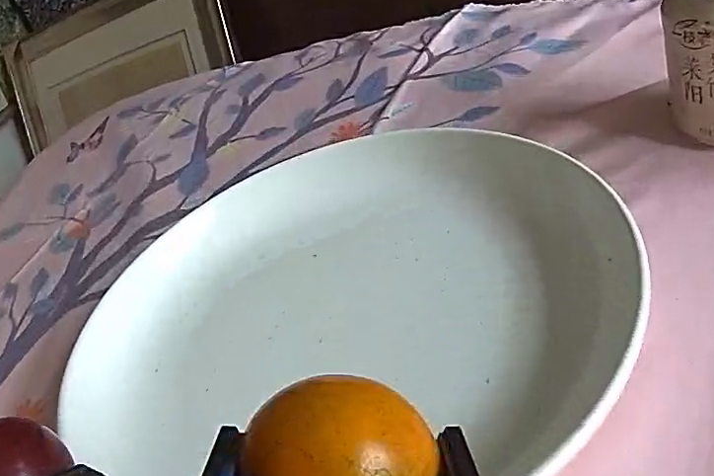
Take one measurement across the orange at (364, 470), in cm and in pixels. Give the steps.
Actual size ~ 3.6 cm
Endpoints: (239, 470), (440, 470)
Apparent size = 440 - 239 = 201 px
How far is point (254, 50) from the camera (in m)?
1.175
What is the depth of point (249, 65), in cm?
60.4
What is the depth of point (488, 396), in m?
0.218
